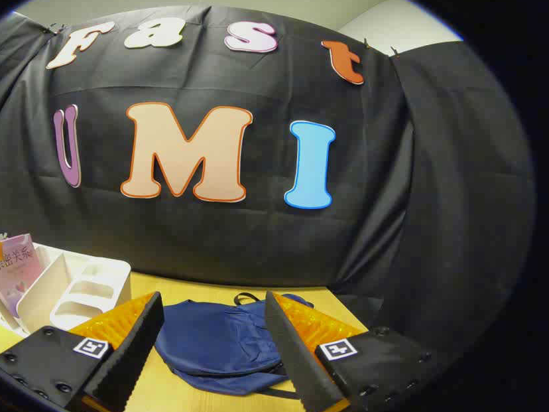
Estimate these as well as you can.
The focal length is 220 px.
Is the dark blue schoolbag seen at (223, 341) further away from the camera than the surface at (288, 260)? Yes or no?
no
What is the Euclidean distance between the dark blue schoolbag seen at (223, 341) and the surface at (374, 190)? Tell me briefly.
Straight line: 70.8 cm.
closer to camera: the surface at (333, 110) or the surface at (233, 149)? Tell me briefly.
Closer: the surface at (233, 149)
